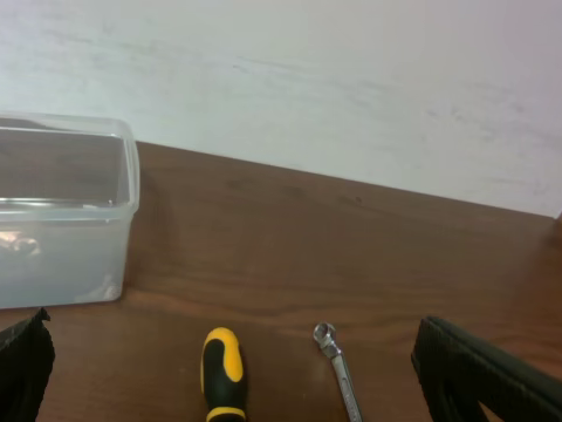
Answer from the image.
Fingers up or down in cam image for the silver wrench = down
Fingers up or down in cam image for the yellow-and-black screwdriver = down
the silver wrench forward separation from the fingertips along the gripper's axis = 0.152 m
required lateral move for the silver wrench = right
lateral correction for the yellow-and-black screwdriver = 0.005 m to the left
